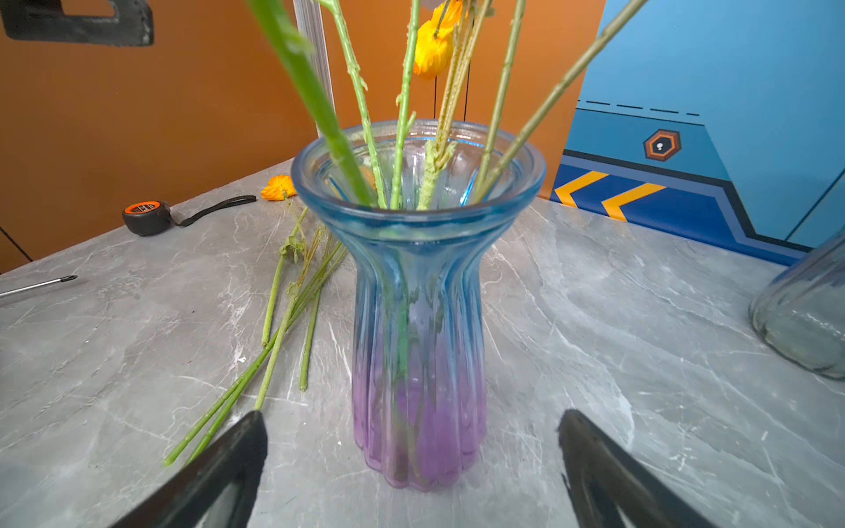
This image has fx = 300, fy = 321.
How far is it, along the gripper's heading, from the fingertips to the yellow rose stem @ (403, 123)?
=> 10 cm
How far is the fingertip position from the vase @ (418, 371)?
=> 6 cm
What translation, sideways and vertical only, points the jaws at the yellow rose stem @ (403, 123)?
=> left by 0 cm / up by 8 cm
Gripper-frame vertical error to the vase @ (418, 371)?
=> down by 3 cm
